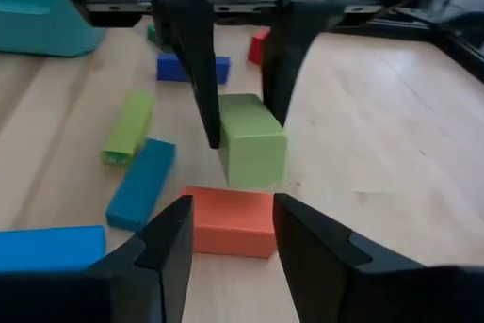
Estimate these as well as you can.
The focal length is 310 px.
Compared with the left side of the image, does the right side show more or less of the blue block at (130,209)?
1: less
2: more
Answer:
1: less
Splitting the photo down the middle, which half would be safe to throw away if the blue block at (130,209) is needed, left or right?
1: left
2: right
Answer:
2: right
